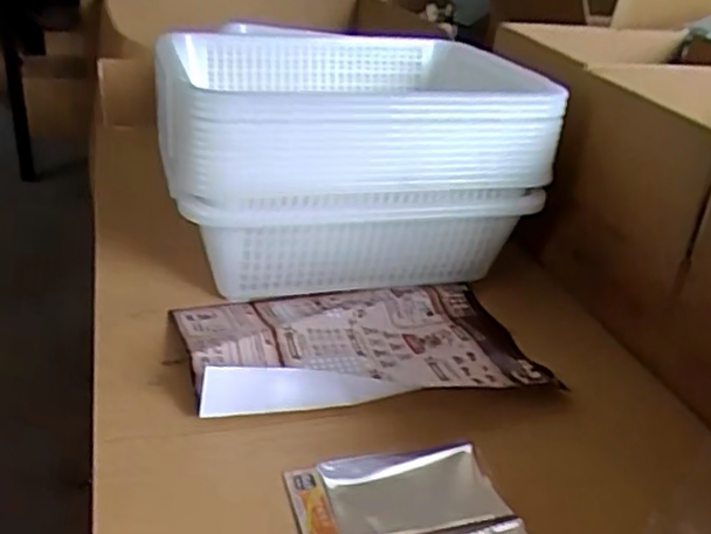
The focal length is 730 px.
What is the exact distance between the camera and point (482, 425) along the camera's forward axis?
55.8 cm

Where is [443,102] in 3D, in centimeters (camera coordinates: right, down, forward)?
(7.3, -13.5, 60.1)

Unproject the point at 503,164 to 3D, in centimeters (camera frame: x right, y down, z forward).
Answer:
(13.7, -9.5, 67.7)

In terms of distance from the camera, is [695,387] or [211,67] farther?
[211,67]

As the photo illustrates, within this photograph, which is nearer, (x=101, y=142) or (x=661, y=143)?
(x=661, y=143)

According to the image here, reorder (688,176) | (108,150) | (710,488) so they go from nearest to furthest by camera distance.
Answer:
1. (710,488)
2. (688,176)
3. (108,150)

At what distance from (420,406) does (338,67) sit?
1.474 feet

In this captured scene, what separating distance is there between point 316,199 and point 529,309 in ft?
0.92

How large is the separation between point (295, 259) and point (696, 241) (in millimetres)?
337

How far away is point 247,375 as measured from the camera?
528 mm

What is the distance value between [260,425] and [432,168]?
0.893 ft

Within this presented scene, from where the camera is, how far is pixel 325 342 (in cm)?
63.2

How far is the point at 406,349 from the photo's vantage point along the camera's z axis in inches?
25.48

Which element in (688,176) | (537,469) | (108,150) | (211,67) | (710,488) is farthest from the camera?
(108,150)

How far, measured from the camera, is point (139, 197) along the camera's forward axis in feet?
3.68

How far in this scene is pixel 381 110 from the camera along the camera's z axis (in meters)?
0.60

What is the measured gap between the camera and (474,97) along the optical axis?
0.61 metres

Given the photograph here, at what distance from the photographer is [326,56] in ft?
2.73

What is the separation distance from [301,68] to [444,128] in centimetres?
30.1

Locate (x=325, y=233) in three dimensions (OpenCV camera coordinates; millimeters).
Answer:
(-26, -29, 643)

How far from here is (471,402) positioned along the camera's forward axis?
57.4 cm

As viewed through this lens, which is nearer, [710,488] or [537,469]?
[710,488]

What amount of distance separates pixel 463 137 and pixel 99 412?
0.38 m
